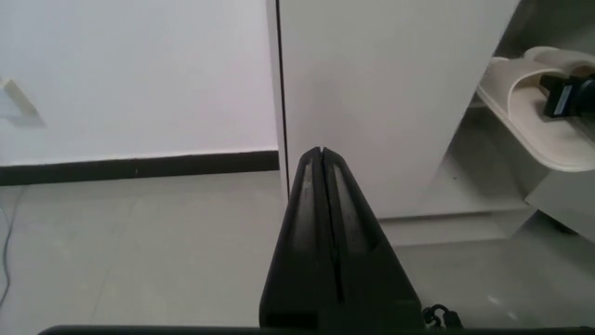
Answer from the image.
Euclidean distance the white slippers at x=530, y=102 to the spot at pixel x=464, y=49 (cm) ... 11.8
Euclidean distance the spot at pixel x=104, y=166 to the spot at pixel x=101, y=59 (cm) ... 24.8
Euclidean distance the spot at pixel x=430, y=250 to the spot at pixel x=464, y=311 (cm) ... 11.5
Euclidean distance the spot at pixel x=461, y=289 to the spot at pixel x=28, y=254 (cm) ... 82.5
